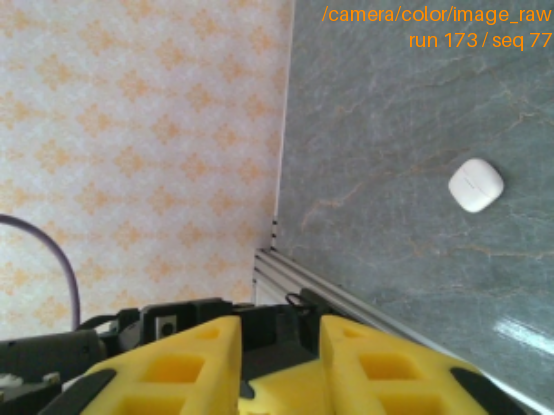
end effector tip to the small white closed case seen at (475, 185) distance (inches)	11.6
